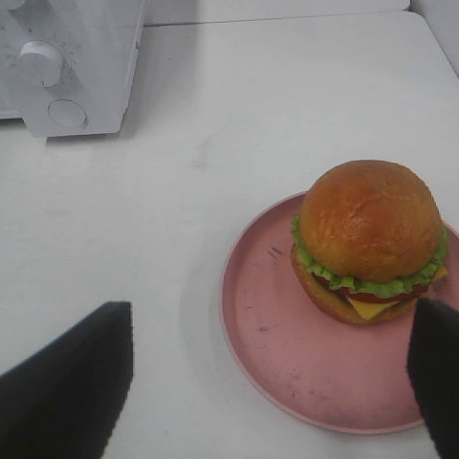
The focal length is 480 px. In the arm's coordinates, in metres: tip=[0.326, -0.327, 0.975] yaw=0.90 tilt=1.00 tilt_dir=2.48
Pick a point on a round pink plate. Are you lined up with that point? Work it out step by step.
Round pink plate: pixel (280, 335)
Spot straight below the gripper: below the image
Offset right in the image: about 0.008 m
Offset up in the image: about 0.091 m
Image right, in the arm's axes = (cos(yaw), sin(yaw)) = (cos(0.90), sin(0.90)) = (0.622, 0.783)
Image up, in the arm's axes = (-sin(yaw), cos(yaw)) = (-0.783, 0.622)
Move = offset right * image right + offset up * image up = 0.008 * (0.622, 0.783) + 0.091 * (-0.783, 0.622) = (-0.066, 0.063) m
New position = tip + move = (0.326, -0.327) + (-0.066, 0.063) = (0.260, -0.264) m
Length of the move = sqrt((-0.066)^2 + 0.063^2) = 0.091 m
Lined up (within 0.02 m)? 0.091 >= 0.02, so no
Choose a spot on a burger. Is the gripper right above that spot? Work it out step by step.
Burger: pixel (371, 230)
Spot straight below the gripper: below the image
Offset right in the image: about 0.066 m
Offset up in the image: about 0.123 m
Image right, in the arm's axes = (cos(yaw), sin(yaw)) = (cos(0.90), sin(0.90)) = (0.622, 0.783)
Image up, in the arm's axes = (-sin(yaw), cos(yaw)) = (-0.783, 0.622)
Move = offset right * image right + offset up * image up = 0.066 * (0.622, 0.783) + 0.123 * (-0.783, 0.622) = (-0.055, 0.128) m
New position = tip + move = (0.326, -0.327) + (-0.055, 0.128) = (0.271, -0.199) m
Length of the move = sqrt((-0.055)^2 + 0.128^2) = 0.139 m
Lined up (within 0.02 m)? 0.139 >= 0.02, so no
